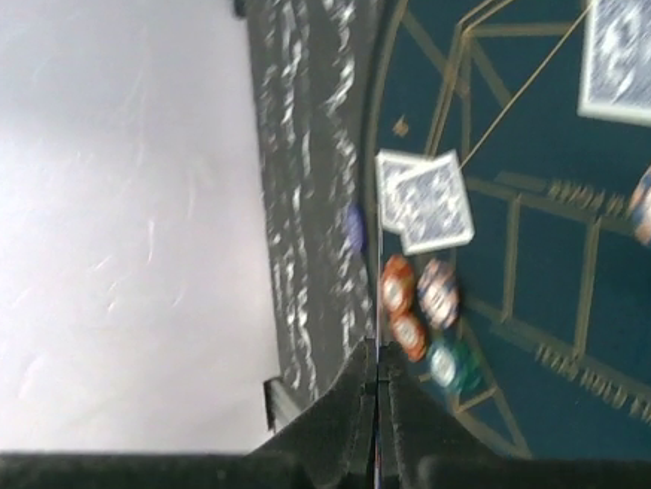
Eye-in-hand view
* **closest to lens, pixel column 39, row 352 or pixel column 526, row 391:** pixel column 526, row 391
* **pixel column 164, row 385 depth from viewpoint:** 0.867 metres
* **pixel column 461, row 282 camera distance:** 0.434 metres
